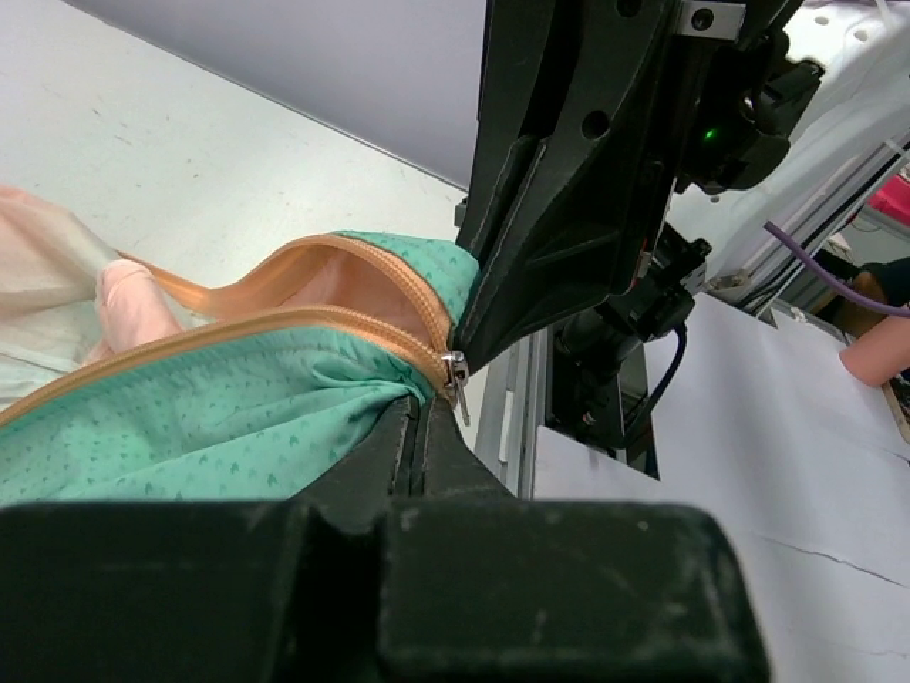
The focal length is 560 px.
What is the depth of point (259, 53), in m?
0.661
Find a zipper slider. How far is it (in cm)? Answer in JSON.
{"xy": [457, 363], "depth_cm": 15.2}
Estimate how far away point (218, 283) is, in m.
0.419
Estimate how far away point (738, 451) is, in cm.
54.7
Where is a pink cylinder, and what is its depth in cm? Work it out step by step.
Location: (876, 356)
Edges: (869, 332), (899, 371)
Span in the image = √((899 - 869)² + (371 - 332)²) = 49 px
Actual span ≈ 6.2 cm
Depth = focal length · actual span / span in the image = 560 · 6.2 / 49 = 70.9 cm
